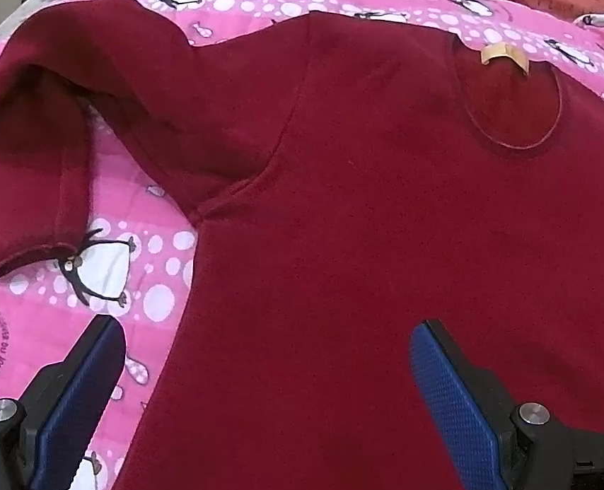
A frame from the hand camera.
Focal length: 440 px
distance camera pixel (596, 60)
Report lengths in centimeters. 33.5cm.
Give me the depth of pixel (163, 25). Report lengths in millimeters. 244mm.
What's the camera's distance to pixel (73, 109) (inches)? 11.2in.
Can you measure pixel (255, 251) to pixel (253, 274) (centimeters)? 1.5cm.
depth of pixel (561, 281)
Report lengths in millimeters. 240mm.
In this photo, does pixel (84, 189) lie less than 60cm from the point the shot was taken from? Yes.
